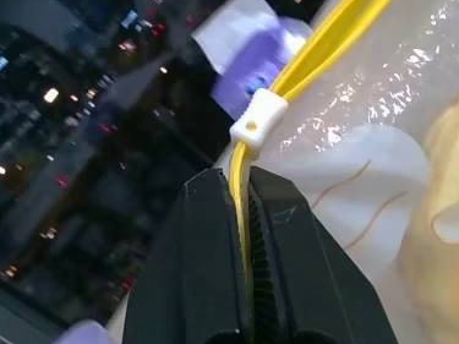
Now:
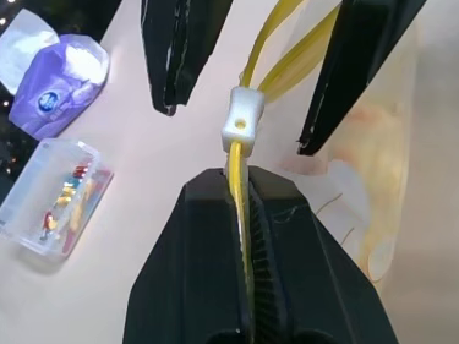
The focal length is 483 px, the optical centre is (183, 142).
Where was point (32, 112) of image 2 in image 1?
[237, 92]
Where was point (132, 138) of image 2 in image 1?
hidden
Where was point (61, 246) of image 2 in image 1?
hidden
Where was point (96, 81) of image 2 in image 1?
hidden
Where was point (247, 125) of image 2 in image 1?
moved
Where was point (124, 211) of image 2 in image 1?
hidden
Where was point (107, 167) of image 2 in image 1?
hidden
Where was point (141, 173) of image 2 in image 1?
hidden
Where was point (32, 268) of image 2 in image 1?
hidden
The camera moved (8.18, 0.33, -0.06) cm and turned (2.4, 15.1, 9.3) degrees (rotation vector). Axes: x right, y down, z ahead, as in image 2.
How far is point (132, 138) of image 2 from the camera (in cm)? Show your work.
Same point in image 1: hidden, so can't triangulate
Estimated depth ≈ 44.5 cm
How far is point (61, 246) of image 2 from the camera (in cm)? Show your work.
Same point in image 1: hidden, so can't triangulate
Estimated depth ≈ 40.9 cm
